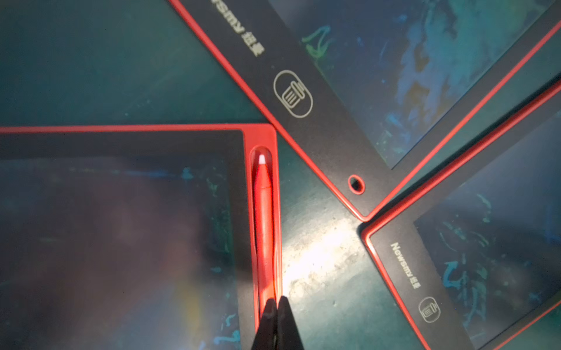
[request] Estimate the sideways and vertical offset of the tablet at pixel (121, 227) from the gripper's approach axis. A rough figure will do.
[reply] 73mm left, 32mm up
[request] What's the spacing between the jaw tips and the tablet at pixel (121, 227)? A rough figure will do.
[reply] Around 80mm
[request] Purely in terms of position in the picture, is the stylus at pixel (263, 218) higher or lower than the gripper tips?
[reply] Higher
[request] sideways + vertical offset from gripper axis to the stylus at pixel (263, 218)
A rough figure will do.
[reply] 7mm left, 32mm up
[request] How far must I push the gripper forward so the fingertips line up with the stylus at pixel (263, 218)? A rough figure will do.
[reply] Around 19mm
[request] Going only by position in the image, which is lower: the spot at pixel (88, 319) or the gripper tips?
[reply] The spot at pixel (88, 319)
